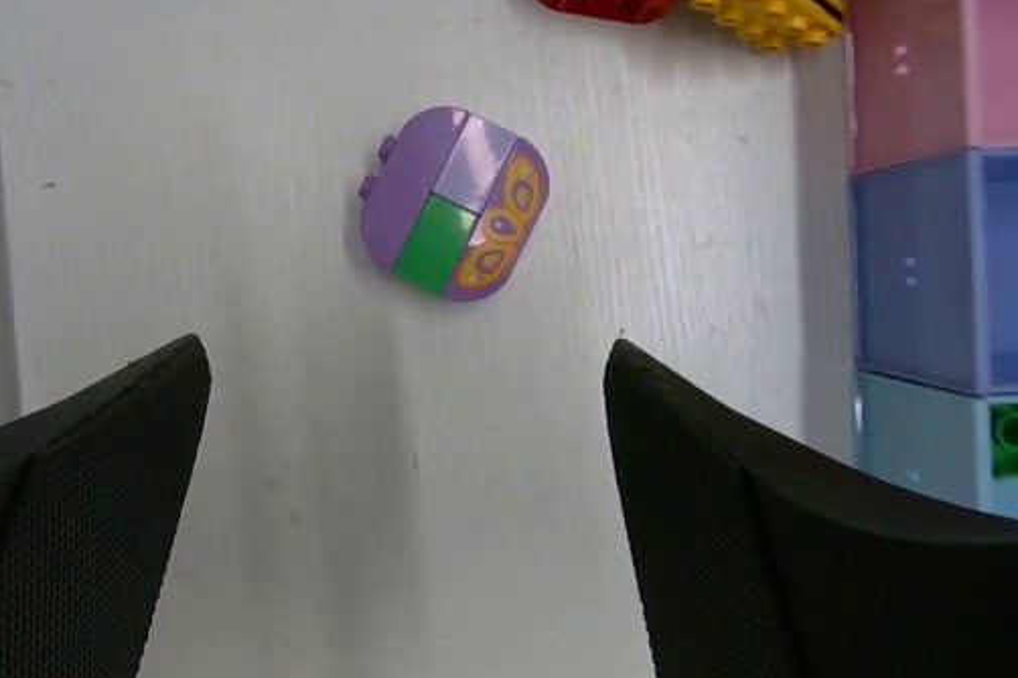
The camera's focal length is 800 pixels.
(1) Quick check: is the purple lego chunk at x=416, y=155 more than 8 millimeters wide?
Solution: yep
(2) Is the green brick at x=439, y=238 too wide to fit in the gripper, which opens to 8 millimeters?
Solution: yep
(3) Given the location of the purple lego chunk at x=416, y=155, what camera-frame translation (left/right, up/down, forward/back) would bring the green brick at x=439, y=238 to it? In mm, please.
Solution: 8 millimeters left; 30 millimeters up; 2 millimeters forward
